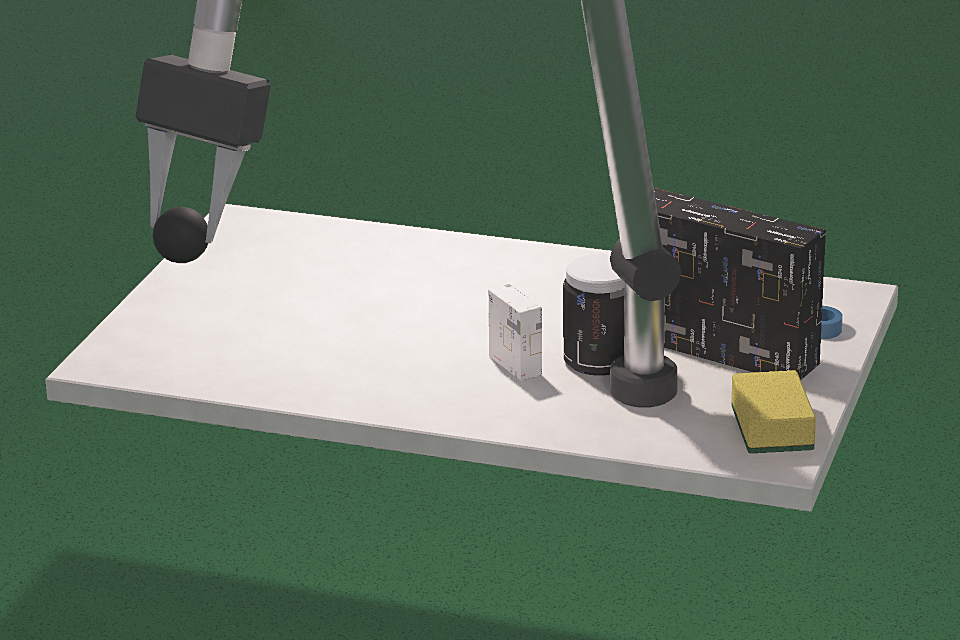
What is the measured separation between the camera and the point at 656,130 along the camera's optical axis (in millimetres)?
5369

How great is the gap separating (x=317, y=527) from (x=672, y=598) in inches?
21.69

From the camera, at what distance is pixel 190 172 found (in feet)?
17.127

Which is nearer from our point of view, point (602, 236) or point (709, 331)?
point (709, 331)

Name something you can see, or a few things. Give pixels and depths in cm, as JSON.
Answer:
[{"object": "sponge", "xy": [773, 412], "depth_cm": 289.9}, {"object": "jar", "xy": [592, 315], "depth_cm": 302.6}]

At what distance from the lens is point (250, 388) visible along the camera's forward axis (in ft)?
10.008

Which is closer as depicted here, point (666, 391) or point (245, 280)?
point (666, 391)

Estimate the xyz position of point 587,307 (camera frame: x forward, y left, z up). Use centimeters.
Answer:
(302.3, -11.9, 1.4)

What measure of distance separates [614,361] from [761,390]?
0.175 meters

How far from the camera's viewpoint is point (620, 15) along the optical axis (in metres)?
2.793

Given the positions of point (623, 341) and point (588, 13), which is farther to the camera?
point (623, 341)

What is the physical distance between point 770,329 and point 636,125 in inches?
12.53

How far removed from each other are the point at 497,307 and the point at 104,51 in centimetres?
291.4

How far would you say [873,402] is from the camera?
435.6 centimetres

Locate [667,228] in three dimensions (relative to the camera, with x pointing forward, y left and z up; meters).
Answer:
(3.054, -0.209, 0.102)

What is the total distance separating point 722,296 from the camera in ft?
10.000

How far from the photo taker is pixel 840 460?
4.191 m

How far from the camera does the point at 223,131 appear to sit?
2668 mm
